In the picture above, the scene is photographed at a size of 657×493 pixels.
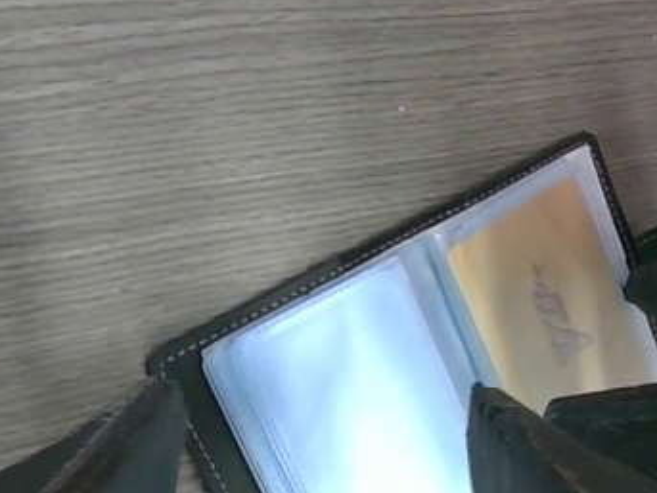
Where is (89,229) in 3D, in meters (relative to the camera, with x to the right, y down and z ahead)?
(-0.057, -0.004, 0.180)

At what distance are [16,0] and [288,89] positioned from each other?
0.223 feet

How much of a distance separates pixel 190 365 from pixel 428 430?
0.069m

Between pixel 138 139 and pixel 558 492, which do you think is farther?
pixel 138 139

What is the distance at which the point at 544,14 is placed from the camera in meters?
0.243

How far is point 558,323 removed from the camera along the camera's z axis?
22.6 centimetres

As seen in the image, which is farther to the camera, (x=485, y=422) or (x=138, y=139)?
(x=138, y=139)

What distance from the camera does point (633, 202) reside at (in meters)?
0.253

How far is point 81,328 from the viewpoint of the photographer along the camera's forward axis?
0.580ft

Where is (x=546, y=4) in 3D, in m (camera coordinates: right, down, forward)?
(0.069, -0.076, 0.244)

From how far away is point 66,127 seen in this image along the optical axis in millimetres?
180

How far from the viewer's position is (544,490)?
100 millimetres

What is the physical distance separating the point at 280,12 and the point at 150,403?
0.382ft

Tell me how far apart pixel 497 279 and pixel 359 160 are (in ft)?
0.172

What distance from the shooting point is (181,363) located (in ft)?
0.598

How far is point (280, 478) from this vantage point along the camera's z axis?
0.187m

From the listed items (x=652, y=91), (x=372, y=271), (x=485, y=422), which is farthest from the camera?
(x=652, y=91)

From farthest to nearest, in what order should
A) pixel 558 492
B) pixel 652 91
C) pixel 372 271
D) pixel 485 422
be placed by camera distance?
pixel 652 91 → pixel 372 271 → pixel 485 422 → pixel 558 492

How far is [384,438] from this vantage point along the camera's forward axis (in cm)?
20.0

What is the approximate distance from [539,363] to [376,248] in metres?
0.062

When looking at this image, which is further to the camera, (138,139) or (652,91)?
(652,91)

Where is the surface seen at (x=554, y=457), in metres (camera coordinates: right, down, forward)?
(0.031, 0.029, 0.101)
